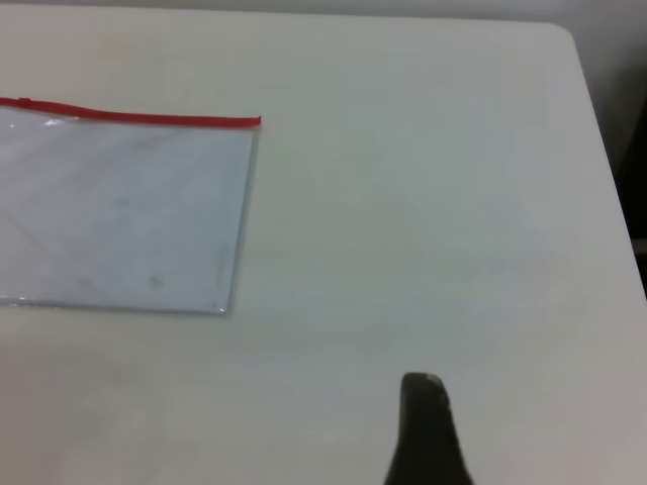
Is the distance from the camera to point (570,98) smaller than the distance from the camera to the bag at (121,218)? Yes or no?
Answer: No.
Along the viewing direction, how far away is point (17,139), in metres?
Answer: 0.647 m.
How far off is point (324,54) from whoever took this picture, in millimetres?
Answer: 724 mm.
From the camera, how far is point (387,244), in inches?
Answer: 22.9 in.
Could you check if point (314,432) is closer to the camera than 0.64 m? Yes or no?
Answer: Yes.
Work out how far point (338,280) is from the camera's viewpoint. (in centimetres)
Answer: 56.1 cm.
